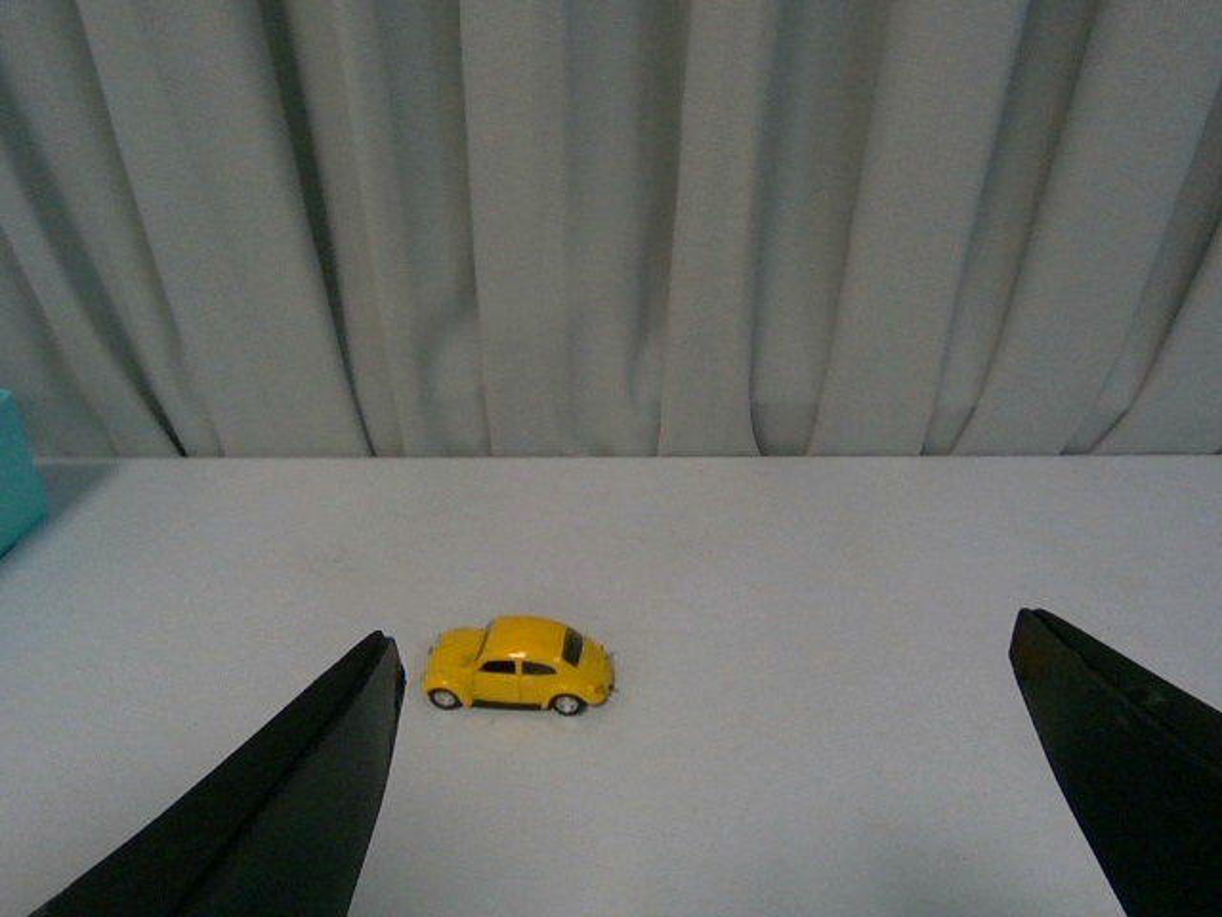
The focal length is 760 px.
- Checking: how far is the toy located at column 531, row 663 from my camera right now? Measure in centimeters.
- 38.9 cm
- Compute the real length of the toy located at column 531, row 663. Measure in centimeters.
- 9.9 cm
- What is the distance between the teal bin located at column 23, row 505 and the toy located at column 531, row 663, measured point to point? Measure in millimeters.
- 441 mm
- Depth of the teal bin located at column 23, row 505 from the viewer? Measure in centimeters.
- 56.3 cm
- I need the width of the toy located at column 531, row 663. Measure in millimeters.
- 47 mm
